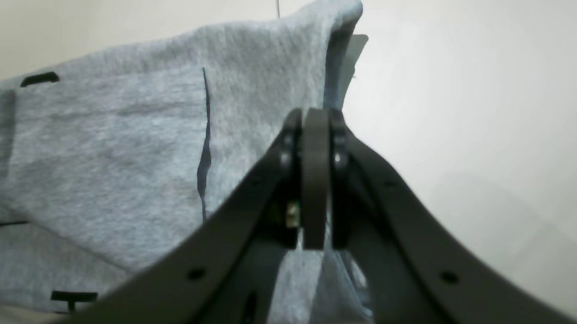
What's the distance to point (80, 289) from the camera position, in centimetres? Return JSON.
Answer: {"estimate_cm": 21.0}
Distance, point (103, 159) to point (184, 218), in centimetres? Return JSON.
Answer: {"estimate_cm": 6.3}
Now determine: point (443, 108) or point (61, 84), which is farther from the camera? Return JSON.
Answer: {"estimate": "point (61, 84)"}
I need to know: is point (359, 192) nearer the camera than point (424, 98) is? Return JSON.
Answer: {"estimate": true}
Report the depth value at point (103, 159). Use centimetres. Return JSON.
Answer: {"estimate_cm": 20.3}
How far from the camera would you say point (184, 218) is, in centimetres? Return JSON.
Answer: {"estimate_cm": 18.9}
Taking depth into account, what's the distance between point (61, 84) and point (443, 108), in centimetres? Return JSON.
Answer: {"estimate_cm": 23.4}
